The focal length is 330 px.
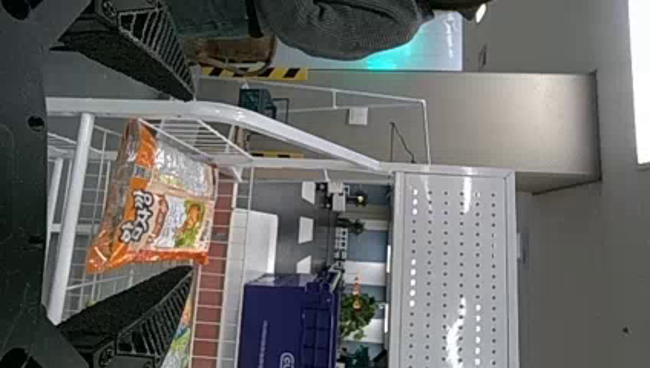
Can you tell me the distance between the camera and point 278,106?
2277 millimetres

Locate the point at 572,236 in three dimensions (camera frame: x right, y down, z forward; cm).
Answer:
(170.4, 37.4, 226.4)

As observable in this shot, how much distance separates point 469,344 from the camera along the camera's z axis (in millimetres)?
505

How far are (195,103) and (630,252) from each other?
234.1 cm

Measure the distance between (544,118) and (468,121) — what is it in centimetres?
48.3

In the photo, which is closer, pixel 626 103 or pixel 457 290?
pixel 457 290

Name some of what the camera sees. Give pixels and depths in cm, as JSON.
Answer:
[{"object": "orange snack bag", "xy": [157, 210], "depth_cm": 38.4}]

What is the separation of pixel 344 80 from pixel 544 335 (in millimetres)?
2436

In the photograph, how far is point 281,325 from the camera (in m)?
1.123

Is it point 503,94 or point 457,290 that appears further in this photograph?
point 503,94

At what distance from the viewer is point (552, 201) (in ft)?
8.236

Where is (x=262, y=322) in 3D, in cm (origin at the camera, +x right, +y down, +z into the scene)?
(-21.3, 48.0, 113.2)

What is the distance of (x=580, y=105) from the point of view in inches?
83.88

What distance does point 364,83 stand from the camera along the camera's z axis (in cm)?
232.1

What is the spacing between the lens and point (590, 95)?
2138 mm

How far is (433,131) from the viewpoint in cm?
219.6

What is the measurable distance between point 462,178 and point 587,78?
7.614 feet

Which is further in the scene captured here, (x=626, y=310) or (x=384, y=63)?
(x=384, y=63)
